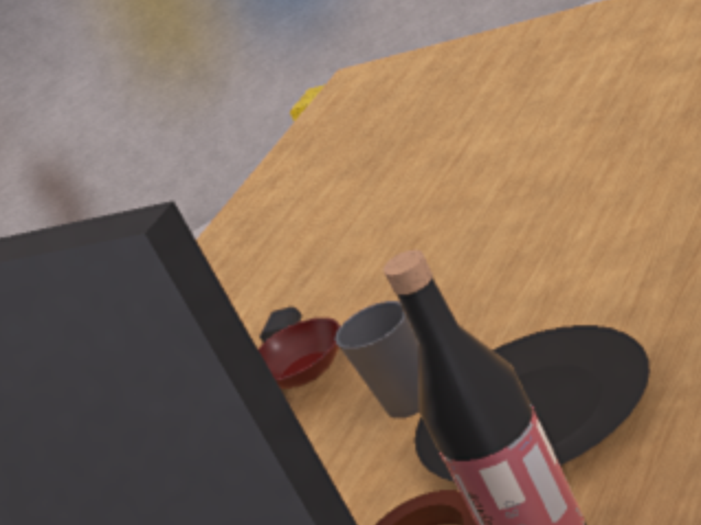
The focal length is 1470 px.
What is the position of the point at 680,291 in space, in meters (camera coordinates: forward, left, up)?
(1.420, -0.316, -0.028)

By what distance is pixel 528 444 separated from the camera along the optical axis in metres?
1.066

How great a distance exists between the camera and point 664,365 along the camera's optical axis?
132.7 centimetres

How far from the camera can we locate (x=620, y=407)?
4.197 feet

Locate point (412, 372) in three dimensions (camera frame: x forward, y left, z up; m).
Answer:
(1.417, -0.059, -0.106)

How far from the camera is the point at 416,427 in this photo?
1.389 metres

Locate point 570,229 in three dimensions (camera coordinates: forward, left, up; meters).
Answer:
(1.621, -0.240, 0.035)

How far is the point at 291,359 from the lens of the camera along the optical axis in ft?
5.357

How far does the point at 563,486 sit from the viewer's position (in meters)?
1.100

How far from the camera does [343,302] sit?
1711mm

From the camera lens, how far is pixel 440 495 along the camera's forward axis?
126.3 cm

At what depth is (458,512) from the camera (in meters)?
1.240
